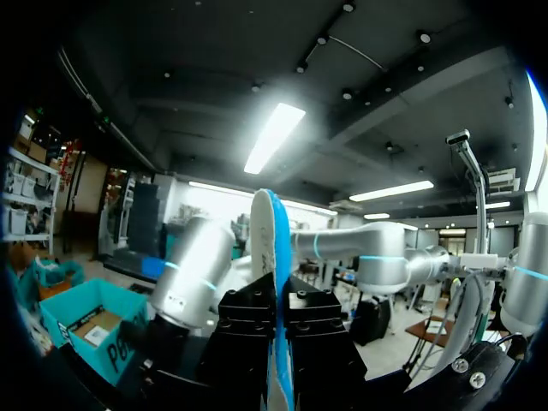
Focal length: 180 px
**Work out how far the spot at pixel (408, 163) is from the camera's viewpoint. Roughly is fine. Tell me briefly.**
About 288 centimetres from the camera.

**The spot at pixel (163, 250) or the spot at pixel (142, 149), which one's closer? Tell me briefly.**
The spot at pixel (163, 250).

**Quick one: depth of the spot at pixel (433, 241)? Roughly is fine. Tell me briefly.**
Approximately 398 centimetres.

